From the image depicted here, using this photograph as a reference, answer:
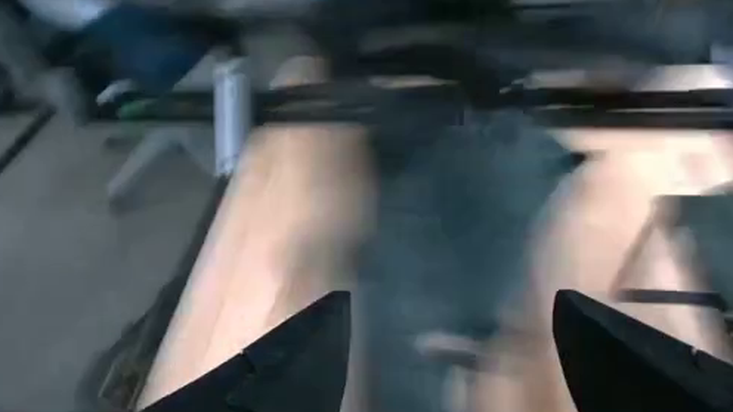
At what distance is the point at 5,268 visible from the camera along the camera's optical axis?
70.32 inches

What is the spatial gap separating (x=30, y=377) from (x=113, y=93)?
1.106 metres

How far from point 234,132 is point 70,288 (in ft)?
4.302

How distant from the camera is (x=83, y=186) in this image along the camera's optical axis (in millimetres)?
2058

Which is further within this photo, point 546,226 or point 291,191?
point 291,191

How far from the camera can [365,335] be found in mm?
494

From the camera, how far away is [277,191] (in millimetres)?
662

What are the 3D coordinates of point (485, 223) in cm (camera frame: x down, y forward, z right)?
(2.1, 56.6, 14.4)

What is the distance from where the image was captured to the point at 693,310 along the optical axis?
466 millimetres

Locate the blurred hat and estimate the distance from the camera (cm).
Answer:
(449, 226), 56.9 cm

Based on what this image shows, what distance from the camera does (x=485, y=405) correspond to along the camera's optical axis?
428 mm

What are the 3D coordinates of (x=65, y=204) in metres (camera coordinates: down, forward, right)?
(-0.003, 1.988, -1.168)

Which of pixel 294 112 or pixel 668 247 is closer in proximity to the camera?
pixel 668 247

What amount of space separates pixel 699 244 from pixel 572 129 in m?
0.404

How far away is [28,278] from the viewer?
1.734 meters

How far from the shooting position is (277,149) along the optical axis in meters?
0.724

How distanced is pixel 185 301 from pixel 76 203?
5.636 feet

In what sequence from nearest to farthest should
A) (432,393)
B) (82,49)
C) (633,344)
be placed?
(633,344) < (432,393) < (82,49)
